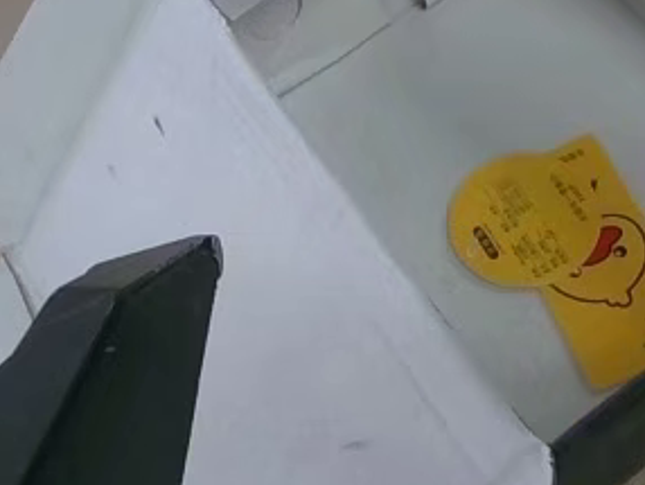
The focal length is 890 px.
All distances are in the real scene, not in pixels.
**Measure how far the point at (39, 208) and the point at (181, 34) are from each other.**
About 8.3 centimetres.

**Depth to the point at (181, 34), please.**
About 25.7 centimetres.

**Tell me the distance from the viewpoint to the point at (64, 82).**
About 28.0 centimetres.

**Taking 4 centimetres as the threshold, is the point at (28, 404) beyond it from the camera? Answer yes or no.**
Yes.

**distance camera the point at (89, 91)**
About 28.1 centimetres.

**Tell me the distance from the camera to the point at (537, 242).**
About 26.4 centimetres.

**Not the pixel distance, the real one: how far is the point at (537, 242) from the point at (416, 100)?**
About 6.8 centimetres.

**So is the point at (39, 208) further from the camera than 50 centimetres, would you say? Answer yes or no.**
No.

